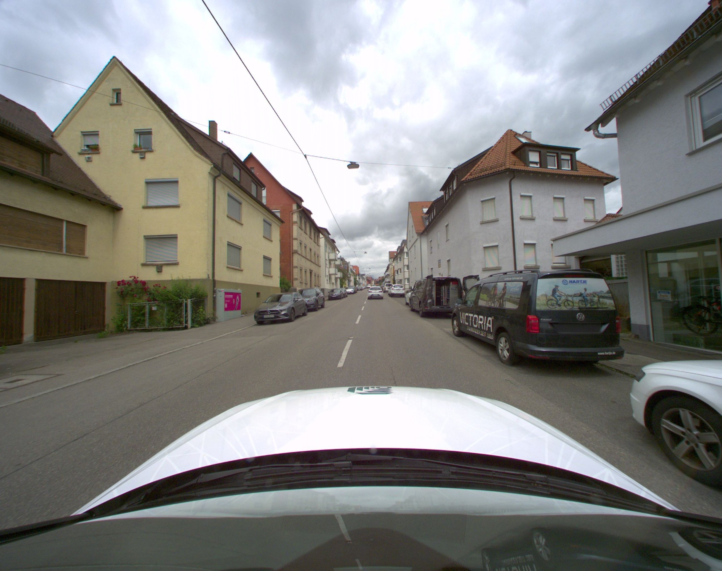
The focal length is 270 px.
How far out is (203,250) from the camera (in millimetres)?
13585

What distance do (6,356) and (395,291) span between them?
100ft

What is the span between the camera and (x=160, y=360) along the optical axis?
6.69m

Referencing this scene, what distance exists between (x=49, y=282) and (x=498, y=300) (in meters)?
16.7

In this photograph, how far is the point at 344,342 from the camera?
292 inches

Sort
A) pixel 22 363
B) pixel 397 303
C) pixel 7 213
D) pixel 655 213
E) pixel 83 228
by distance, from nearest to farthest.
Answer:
pixel 655 213, pixel 22 363, pixel 7 213, pixel 83 228, pixel 397 303

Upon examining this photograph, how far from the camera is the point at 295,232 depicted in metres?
29.9

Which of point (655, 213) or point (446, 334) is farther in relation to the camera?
point (446, 334)

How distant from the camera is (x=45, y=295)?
10.9 meters

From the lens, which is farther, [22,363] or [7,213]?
[7,213]

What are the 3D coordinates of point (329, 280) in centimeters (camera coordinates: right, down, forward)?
(-720, -75, 5387)

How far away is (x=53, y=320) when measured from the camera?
1113 cm

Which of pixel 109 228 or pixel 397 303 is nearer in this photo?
pixel 109 228

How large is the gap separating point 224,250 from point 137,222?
4.12 metres

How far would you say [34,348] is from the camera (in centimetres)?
973

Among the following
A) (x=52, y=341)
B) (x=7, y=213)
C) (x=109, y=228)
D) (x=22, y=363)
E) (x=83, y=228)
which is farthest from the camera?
(x=109, y=228)

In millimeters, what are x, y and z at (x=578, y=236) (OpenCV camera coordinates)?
(5575, -1214, 7078)

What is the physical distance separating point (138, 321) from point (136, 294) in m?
1.38

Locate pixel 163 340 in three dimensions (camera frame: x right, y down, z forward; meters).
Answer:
(-7.21, 1.98, 9.60)

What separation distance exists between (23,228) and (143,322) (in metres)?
5.27

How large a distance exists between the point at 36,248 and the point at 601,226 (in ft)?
62.4

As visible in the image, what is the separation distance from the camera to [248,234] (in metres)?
18.2

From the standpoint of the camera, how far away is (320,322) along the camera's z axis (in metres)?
11.8
